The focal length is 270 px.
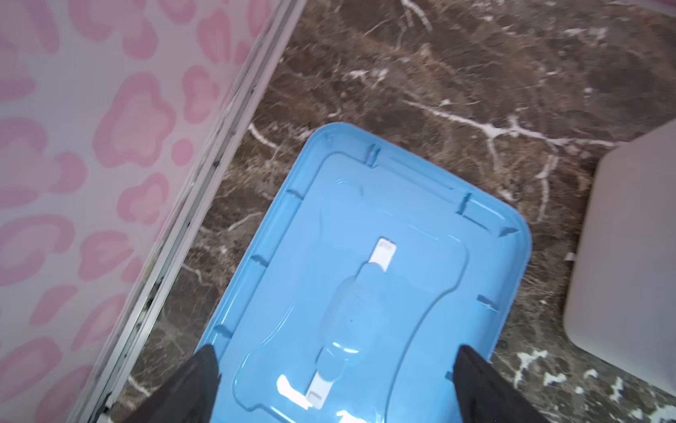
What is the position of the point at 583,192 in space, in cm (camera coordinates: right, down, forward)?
(25.5, -1.9, 28.5)

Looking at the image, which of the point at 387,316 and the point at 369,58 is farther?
the point at 369,58

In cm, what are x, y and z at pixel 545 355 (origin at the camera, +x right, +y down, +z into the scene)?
(20.0, 13.0, 26.7)

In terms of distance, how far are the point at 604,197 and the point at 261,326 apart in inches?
13.82

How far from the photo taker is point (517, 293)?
0.909 ft

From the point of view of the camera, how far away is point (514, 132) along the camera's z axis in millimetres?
298

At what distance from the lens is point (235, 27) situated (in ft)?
1.077

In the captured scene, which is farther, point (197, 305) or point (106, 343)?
point (106, 343)

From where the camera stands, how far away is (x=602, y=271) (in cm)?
23.4

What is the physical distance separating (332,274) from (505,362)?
0.186 m

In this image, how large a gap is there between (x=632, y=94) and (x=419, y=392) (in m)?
0.371

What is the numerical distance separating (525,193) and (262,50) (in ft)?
1.208

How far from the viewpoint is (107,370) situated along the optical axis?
0.328 meters

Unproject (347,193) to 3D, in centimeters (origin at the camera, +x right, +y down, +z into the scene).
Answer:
(1.0, -1.9, 29.3)

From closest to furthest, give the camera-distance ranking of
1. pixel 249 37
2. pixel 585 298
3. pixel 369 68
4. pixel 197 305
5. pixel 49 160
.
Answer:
pixel 49 160 < pixel 585 298 < pixel 197 305 < pixel 369 68 < pixel 249 37

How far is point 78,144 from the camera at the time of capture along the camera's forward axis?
0.218 meters

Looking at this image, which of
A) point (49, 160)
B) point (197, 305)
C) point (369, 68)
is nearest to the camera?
point (49, 160)

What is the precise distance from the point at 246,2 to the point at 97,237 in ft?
0.988

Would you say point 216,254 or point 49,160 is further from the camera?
point 216,254

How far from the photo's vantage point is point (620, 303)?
20.9 cm

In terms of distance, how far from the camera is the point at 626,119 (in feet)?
0.961

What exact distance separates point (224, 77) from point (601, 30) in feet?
1.473

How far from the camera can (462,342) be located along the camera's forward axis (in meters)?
0.266
